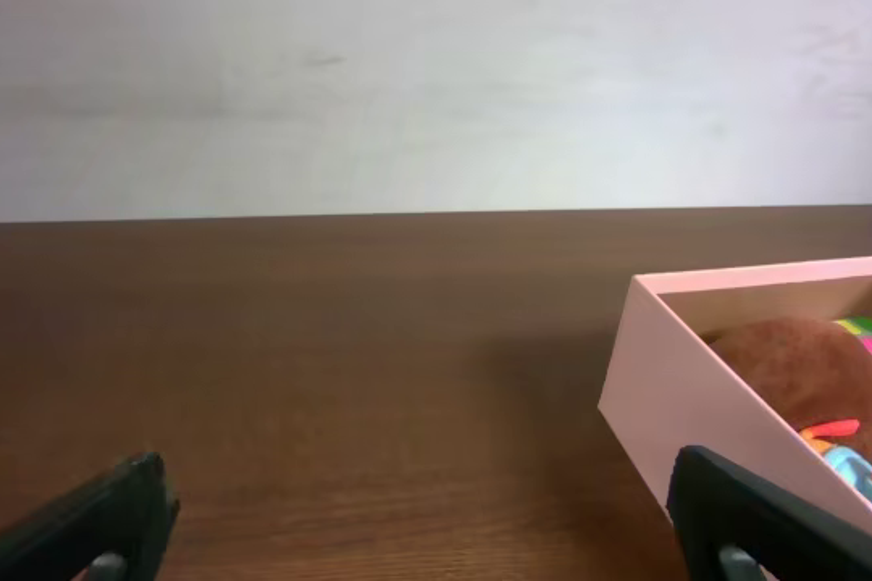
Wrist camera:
What's the lateral misalignment of the brown plush toy relative to the jaws? (Unit: cm) Answer: right 20.4cm
How far forward is the brown plush toy, measured from the fingertips along where the gripper points? (Unit: cm) Answer: 16.1cm
